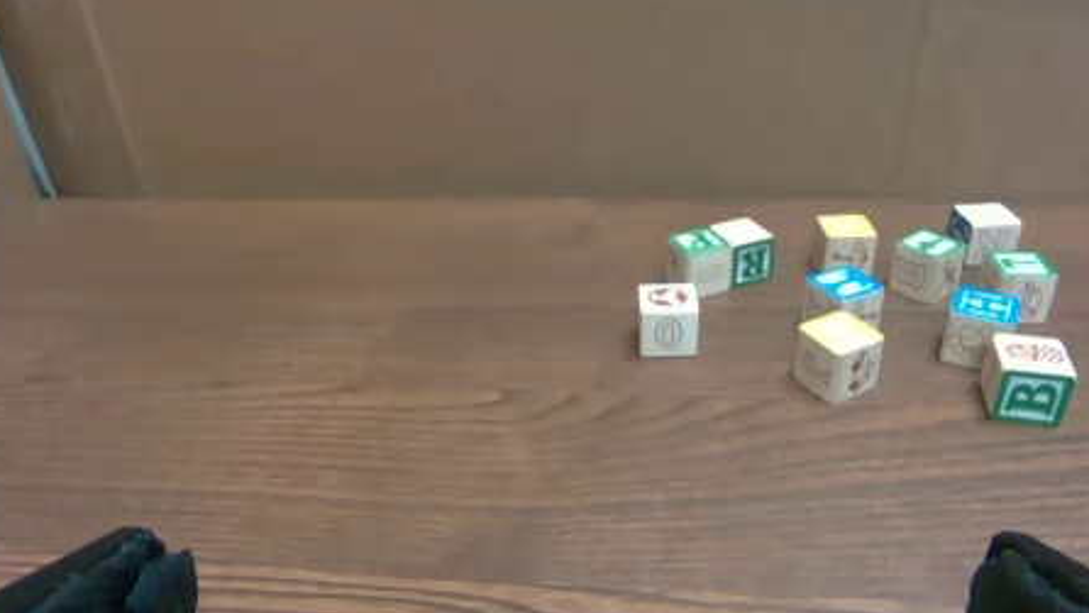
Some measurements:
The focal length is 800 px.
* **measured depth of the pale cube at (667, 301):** 422 mm
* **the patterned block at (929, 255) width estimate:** 37 mm
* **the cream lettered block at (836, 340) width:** 37 mm
